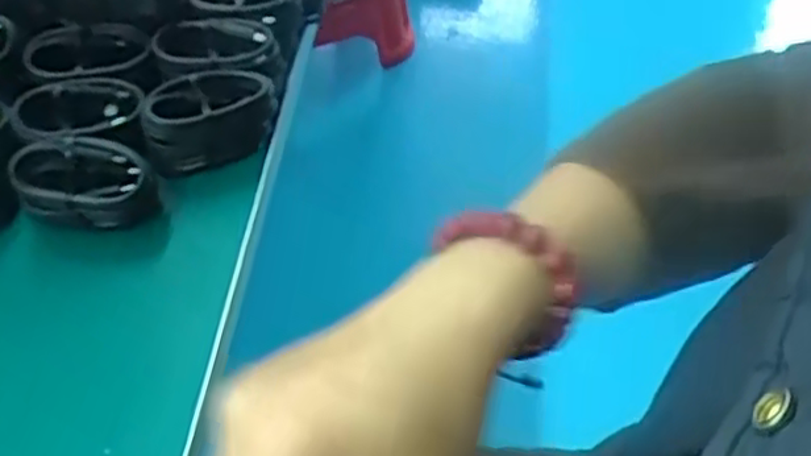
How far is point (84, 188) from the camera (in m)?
0.427
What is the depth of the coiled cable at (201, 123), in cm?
47.0
